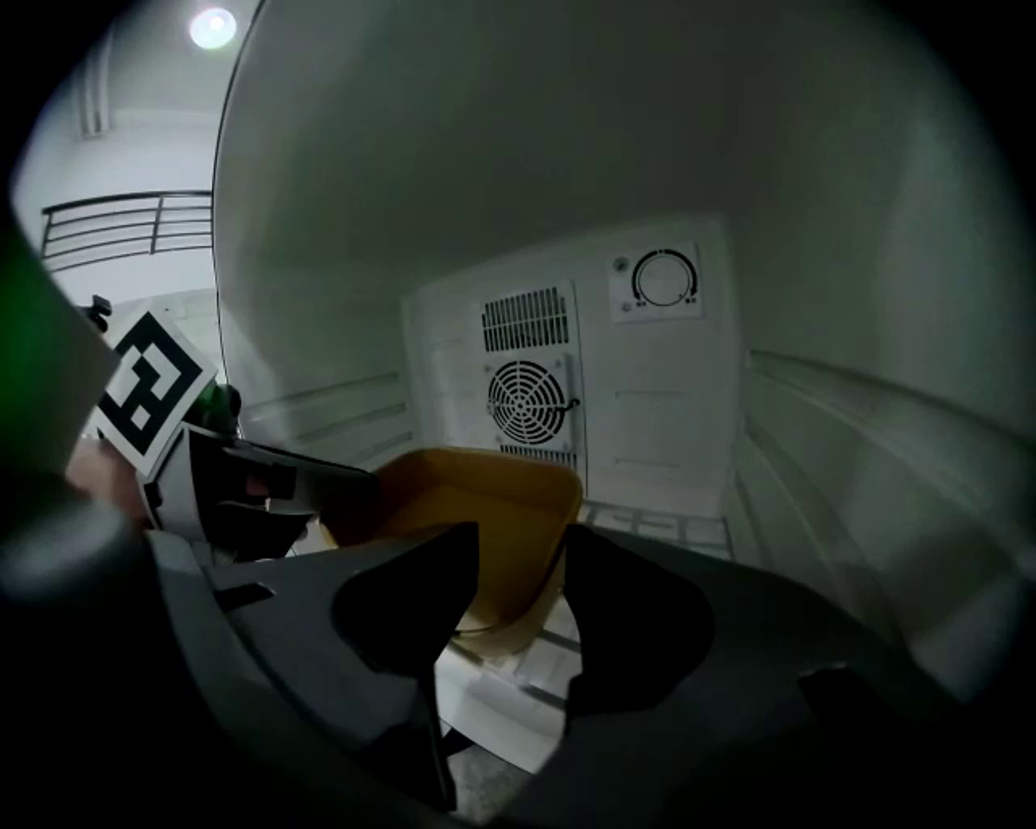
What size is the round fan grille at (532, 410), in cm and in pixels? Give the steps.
Actual span: about 8.0 cm
Edges: (499, 368), (553, 436)
Apparent span = sqrt((553 - 499)^2 + (436 - 368)^2) = 87 px
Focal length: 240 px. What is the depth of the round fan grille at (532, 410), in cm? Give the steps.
Depth = focal length * actual span / apparent span = 240 * 8.0 / 87 = 22.1 cm
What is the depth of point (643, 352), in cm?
16.6
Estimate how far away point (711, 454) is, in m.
0.153
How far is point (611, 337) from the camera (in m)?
0.176
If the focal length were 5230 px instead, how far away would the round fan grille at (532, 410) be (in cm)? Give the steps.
Depth = focal length * actual span / apparent span = 5230 * 8.0 / 87 = 480.9 cm
